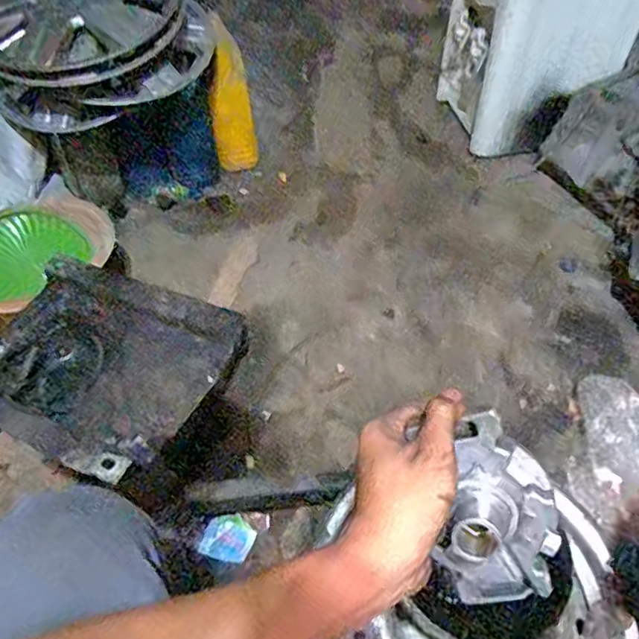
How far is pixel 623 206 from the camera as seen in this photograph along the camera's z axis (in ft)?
3.785

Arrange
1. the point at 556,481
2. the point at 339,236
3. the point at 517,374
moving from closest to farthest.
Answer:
the point at 556,481 < the point at 517,374 < the point at 339,236

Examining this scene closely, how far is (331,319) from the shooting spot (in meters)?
1.038

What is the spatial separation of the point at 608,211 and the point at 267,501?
35.57 inches

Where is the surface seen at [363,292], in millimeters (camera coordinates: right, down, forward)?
(84, -52, 1086)

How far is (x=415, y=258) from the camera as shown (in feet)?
3.753

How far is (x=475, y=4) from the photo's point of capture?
1.229 meters

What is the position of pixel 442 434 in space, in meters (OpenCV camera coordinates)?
(0.076, 0.071, 0.353)

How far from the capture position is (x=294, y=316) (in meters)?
1.036

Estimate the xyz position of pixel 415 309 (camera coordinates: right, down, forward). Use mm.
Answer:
(177, -19, 1056)

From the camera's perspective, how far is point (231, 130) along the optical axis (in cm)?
123.1

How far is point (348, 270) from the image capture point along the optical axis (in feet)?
3.693

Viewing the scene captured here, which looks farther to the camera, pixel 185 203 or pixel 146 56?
pixel 185 203

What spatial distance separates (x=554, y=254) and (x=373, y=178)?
17.13 inches

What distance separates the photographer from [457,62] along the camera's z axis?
53.84 inches

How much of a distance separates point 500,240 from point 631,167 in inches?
11.38

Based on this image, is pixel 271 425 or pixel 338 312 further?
pixel 338 312

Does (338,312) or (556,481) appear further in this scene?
(338,312)

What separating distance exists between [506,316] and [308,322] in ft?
1.186

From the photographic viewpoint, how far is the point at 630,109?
3.749 feet

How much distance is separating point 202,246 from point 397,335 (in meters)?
0.451

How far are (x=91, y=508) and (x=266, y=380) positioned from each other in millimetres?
422

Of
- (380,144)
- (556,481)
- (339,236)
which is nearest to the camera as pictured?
(556,481)
